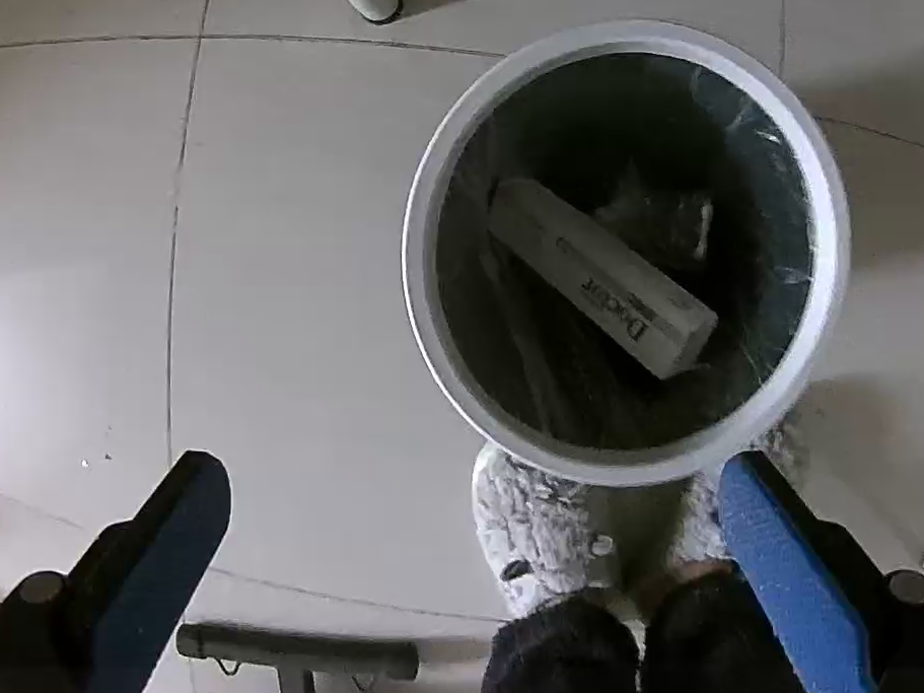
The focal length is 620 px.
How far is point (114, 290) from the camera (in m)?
0.600
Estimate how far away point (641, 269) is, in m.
0.415
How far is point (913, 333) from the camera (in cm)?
58.5
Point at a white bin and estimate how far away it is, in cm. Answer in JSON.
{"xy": [628, 51], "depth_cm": 30.9}
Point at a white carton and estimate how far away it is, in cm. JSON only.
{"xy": [602, 291], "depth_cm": 42.6}
